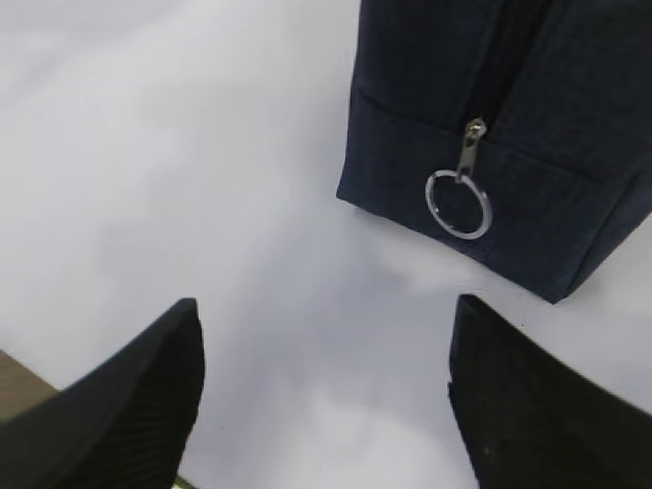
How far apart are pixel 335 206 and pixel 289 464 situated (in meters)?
0.134

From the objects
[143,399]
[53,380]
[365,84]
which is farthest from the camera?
[53,380]

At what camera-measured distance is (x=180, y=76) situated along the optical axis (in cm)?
36.3

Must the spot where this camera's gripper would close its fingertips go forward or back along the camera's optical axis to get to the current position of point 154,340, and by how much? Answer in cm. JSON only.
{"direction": "back", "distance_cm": 2.7}

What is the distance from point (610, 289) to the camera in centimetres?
24.0

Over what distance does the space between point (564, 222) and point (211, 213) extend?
0.624 feet

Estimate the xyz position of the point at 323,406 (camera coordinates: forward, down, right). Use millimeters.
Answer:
(230, 83, -2)

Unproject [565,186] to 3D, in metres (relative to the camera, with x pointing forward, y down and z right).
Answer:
(0.173, -0.013, 0.082)

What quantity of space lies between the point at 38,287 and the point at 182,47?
0.664 ft

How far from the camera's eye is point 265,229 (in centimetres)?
28.4

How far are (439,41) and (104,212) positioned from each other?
23.5 cm

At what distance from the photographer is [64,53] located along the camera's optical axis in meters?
0.398

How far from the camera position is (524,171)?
0.177 meters

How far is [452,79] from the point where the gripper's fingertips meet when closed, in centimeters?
9.1

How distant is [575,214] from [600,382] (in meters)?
0.086

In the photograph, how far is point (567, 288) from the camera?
22.6 cm

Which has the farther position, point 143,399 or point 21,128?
point 21,128

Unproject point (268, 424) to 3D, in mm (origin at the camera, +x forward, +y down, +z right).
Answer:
(229, 91, -27)

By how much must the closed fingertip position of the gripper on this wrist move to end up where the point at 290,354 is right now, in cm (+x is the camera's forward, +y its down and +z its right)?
(12.4, 3.7, -1.7)

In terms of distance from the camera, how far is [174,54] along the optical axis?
14.85 inches

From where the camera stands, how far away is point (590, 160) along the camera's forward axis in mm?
160

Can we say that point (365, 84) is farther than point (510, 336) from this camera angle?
Yes

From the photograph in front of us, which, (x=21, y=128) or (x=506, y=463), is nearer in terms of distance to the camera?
(x=506, y=463)

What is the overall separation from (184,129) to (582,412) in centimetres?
30.7

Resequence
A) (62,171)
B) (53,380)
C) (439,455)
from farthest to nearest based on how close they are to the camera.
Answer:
(62,171) → (53,380) → (439,455)

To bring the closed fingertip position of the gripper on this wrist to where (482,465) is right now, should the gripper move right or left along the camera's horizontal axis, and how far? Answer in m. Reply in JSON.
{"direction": "right", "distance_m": 0.032}

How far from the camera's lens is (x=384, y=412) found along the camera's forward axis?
0.225 meters
